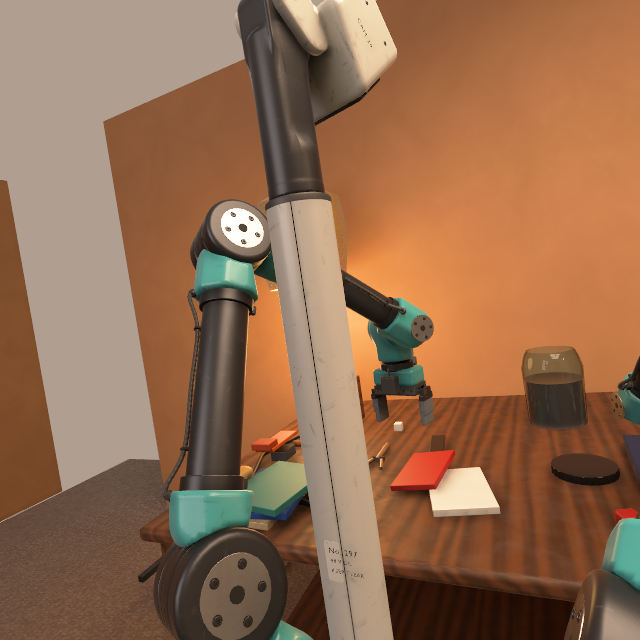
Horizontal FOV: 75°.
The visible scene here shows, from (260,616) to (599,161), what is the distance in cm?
199.7

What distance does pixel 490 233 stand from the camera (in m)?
1.905

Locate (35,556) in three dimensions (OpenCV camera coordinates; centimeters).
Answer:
(-177.5, 147.5, 261.6)

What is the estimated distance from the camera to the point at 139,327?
2.830 m

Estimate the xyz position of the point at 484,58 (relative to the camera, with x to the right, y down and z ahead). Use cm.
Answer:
(72.3, -114.9, 184.3)

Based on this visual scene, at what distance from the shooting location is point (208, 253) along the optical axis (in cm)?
61.5

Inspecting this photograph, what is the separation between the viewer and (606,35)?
5.458ft

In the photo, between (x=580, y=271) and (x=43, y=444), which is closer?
(x=580, y=271)

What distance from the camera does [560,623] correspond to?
1308 mm

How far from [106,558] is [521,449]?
2.439 metres

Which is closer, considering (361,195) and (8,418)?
(361,195)

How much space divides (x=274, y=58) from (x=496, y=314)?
1.838 m

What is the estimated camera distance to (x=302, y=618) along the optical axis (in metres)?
1.484

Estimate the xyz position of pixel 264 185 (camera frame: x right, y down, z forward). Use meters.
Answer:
(-0.310, -0.751, 2.341)

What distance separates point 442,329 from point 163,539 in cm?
146.8

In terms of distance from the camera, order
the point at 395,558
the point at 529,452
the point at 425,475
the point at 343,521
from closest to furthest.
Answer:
the point at 343,521 → the point at 395,558 → the point at 425,475 → the point at 529,452

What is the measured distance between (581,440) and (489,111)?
4.635 feet

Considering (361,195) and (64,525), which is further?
(64,525)

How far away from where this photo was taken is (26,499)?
3.396 metres

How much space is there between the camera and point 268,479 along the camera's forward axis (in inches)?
47.70

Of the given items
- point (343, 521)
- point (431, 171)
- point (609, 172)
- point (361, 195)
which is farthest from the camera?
point (361, 195)

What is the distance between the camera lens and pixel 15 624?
6.587 feet

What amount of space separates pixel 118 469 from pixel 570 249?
4118 millimetres
